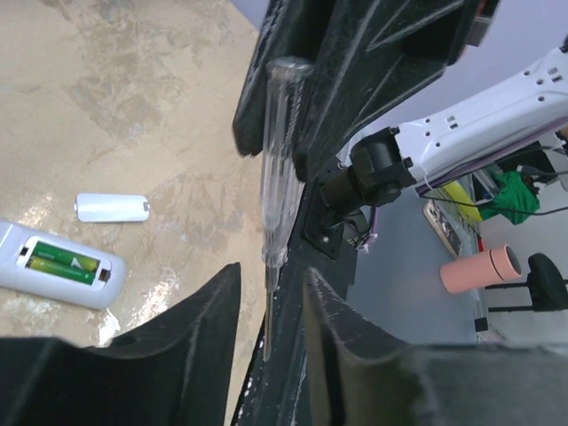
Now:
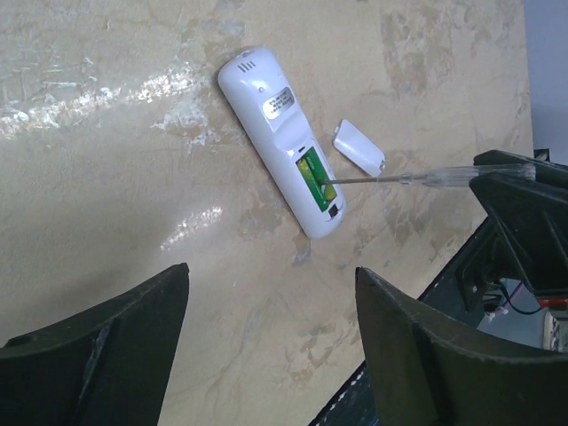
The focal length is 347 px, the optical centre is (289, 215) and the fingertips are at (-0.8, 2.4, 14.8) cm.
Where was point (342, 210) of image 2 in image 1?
[115, 269]
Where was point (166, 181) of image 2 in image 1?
out of view
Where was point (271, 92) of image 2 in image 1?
out of view
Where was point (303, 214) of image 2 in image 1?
[79, 297]
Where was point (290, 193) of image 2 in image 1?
[49, 290]
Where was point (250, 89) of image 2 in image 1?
out of view
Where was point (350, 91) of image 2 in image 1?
[71, 169]
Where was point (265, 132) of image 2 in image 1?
out of view
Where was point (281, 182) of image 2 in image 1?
[32, 288]
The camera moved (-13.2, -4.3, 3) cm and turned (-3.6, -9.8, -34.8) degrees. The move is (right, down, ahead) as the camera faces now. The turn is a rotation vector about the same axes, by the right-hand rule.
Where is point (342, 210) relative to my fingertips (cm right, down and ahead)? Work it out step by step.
Match in image 1: (115, 269)
Lens distortion: small
With the camera's turn undone = (115, 269) rotated by (3.6, 9.8, 34.8) degrees = (187, 161)
Disparity in x = 187 - 342 = -155 px
Pixels from centre = 187 - 289 = -102 px
Depth = (focal length * move right - pixels from centre * move ahead) / disparity = (347 * (-13.2) - (-102) * 3) / (-155) = (-4580.4 - (-306)) / (-155) = -4274.4 / (-155) = 27.6 cm
Right of the camera = (x - centre x) * depth / focal length = (342 - 289) * 27.6 / 347 = 4.2 cm
Down from the camera = (y - centre y) * depth / focal length = (210 - 215) * 27.6 / 347 = -0.4 cm
Offset = (right, down, depth) - fingertips = (4.2, -0.4, 27.6) - (-0.8, 2.4, 14.8) = (5.0, -2.8, 12.8) cm
Between the fingers? no
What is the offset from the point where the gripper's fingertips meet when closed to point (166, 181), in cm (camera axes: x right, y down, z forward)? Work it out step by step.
Match in image 1: out of view, so can't triangulate
Estimated depth: about 20.2 cm
Right of the camera = (x - centre x) * depth / focal length = (166 - 289) * 20.2 / 347 = -7.2 cm
Down from the camera = (y - centre y) * depth / focal length = (181 - 215) * 20.2 / 347 = -2.0 cm
Offset = (right, down, depth) - fingertips = (-7.2, -2.0, 20.2) - (-0.8, 2.4, 14.8) = (-6.4, -4.4, 5.4) cm
Between the fingers? no
